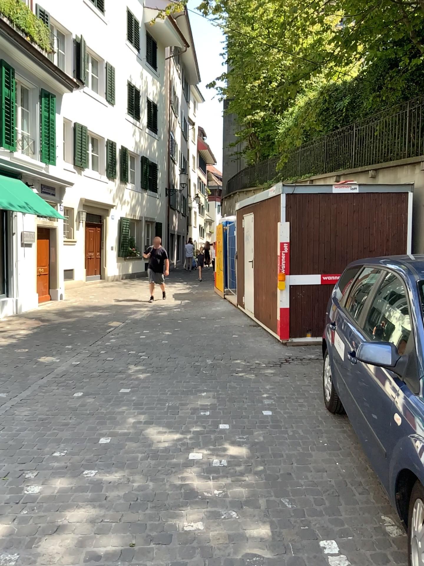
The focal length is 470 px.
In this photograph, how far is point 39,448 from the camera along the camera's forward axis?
369cm

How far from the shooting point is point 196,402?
15.3ft

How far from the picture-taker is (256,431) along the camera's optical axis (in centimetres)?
398

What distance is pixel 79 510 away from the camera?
110 inches

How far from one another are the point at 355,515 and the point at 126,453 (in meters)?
1.72

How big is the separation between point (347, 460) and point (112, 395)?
8.11 feet

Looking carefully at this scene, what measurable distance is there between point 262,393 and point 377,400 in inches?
98.2

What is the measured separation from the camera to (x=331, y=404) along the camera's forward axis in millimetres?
4348

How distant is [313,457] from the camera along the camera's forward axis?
11.4ft

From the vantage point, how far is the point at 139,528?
2607 millimetres

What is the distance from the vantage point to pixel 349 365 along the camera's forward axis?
3143 mm

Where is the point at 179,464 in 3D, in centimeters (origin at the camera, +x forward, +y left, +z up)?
(340, 24, -132)

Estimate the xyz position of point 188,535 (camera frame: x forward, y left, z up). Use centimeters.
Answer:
(254, 14, -136)

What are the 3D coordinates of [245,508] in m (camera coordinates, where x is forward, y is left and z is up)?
(2.81, -0.19, -1.35)

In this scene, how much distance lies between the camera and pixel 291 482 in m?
3.12
